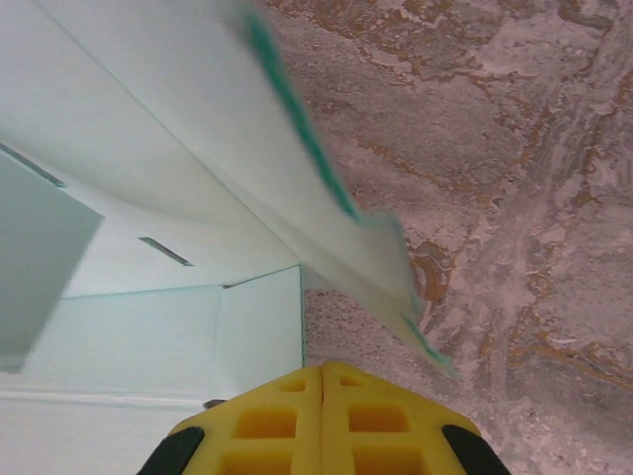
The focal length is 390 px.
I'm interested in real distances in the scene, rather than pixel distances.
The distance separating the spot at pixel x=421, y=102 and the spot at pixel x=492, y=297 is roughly 4.1 inches.
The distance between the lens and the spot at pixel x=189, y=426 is 2.6 inches.
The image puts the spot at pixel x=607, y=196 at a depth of 7.1 inches.
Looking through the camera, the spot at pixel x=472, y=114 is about 7.6 inches away.
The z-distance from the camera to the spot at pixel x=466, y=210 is 7.5 inches.
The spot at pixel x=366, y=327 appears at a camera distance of 7.8 inches.
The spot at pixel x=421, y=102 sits 7.8 inches from the camera.
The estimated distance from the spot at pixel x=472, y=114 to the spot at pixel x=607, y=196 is 2.9 inches.
